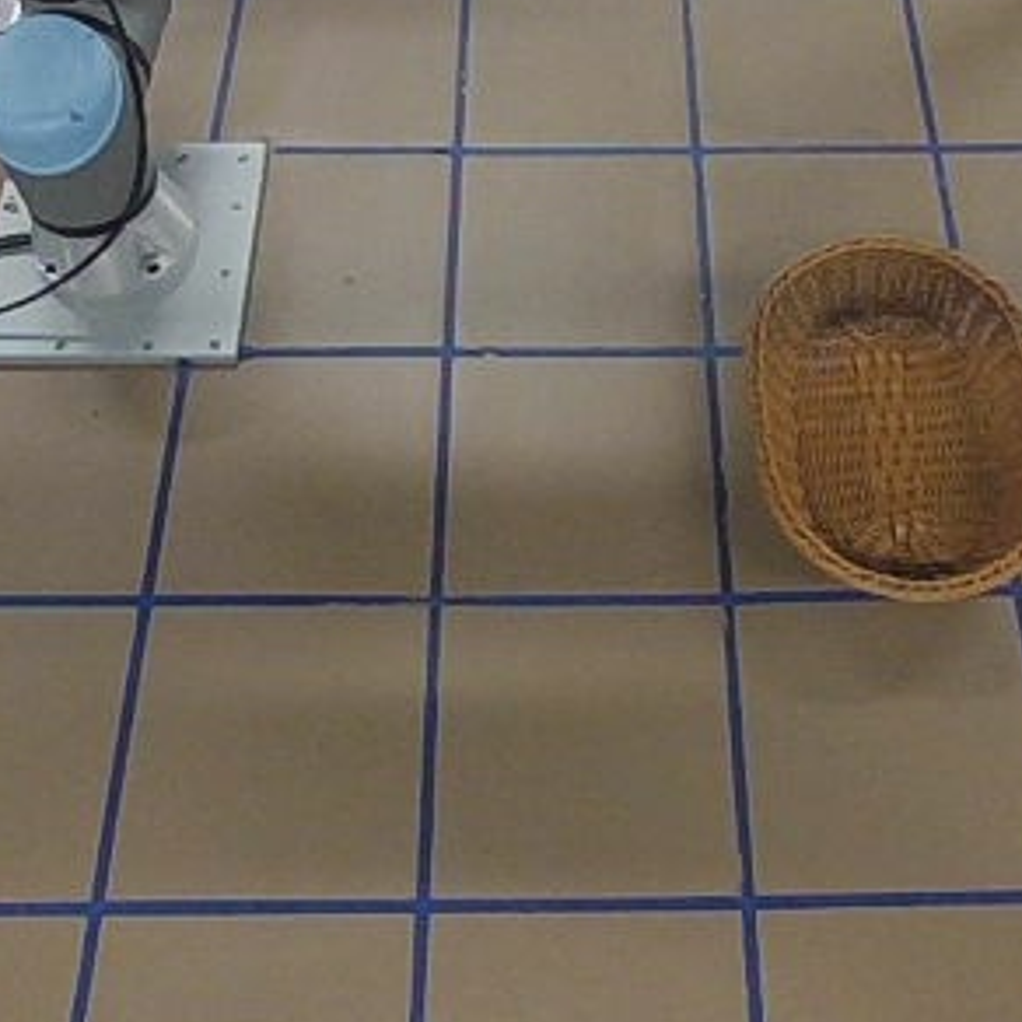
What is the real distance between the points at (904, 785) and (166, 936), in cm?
56.1
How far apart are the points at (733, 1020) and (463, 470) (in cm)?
48.2
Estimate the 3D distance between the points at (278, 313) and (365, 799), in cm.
46.5
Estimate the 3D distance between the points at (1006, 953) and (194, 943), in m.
0.588
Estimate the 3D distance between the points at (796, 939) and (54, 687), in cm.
60.7
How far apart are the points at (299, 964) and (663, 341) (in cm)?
60.3
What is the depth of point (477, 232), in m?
1.251
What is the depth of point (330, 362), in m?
1.177
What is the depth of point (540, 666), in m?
1.034
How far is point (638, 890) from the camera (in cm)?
95.0
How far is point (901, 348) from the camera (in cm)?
115.7
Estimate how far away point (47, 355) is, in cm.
117.7
